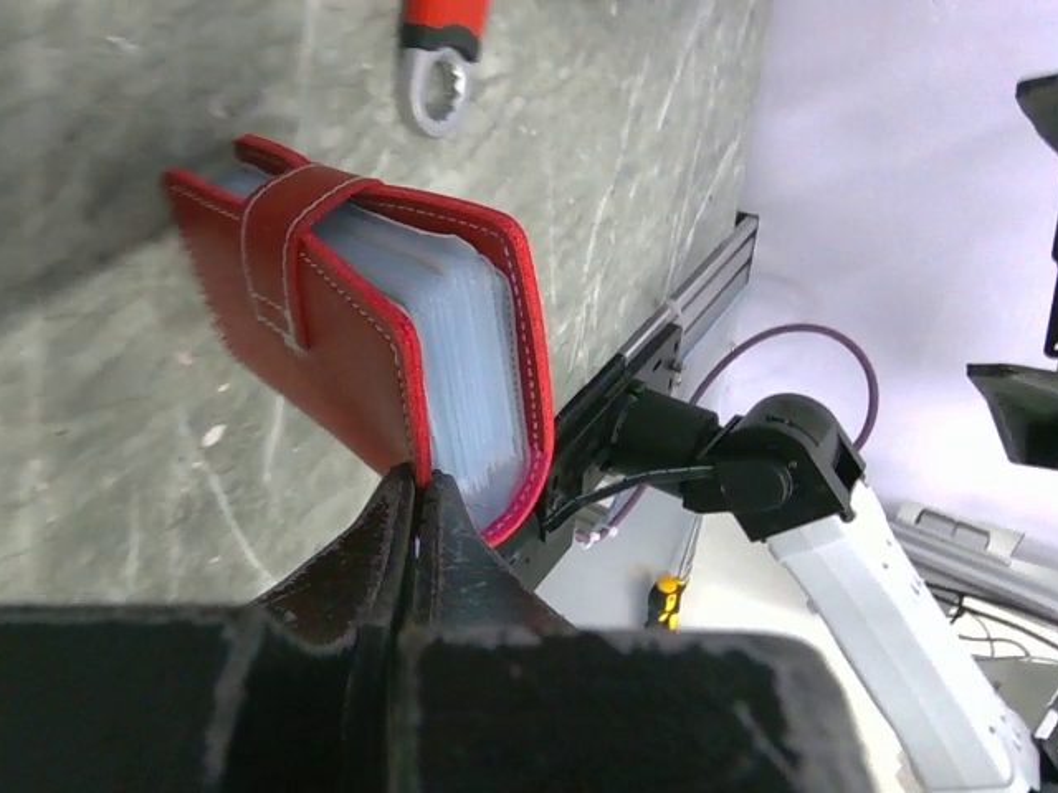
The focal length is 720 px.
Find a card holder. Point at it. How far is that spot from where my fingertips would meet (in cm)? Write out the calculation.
Where the fingertips would meet: pixel (425, 484), depth ≈ 14.9 cm
Card holder: pixel (326, 326), depth ≈ 14.5 cm
Ahead = object depth - fingertip depth = 14.5 - 14.9 = -0.4 cm
Right of the fingertips ≈ -2.0 cm
Down from the fingertips ≈ -3.3 cm
Total distance = √(ahead² + right² + down²) = √((-0.4)² + (-2.0)² + (-3.3)²) = 3.9 cm
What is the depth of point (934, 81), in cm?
52.6
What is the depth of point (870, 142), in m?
0.574
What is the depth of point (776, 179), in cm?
63.3
